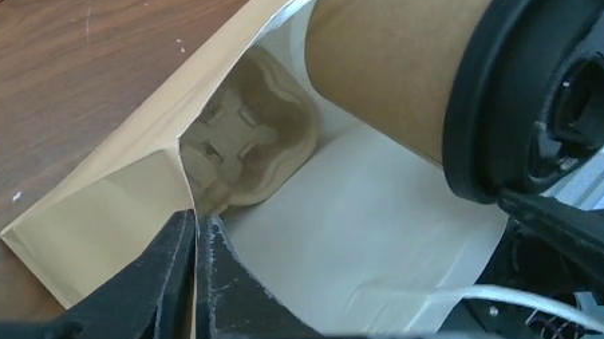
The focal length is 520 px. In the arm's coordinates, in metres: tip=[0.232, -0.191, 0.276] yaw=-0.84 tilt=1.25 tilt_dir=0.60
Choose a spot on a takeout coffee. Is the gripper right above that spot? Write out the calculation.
Takeout coffee: at (391, 40)
Where the gripper would land: (77, 300)
Offset right in the image ≈ 0.060 m
Offset up in the image ≈ 0.061 m
Image right, in the arm's axes = (cos(yaw), sin(yaw)) = (cos(-0.84), sin(-0.84)) = (0.667, -0.745)
Image up, in the arm's axes = (-sin(yaw), cos(yaw)) = (0.745, 0.667)
Move = offset right × image right + offset up × image up = 0.060 × (0.667, -0.745) + 0.061 × (0.745, 0.667) = (0.085, -0.004) m
New position = tip + move = (0.232, -0.191) + (0.085, -0.004) = (0.317, -0.195) m
Distance to move = √(0.085² + (-0.004)²) = 0.085 m
Lined up (within 0.02 m)? 0.085 ≥ 0.02, so no
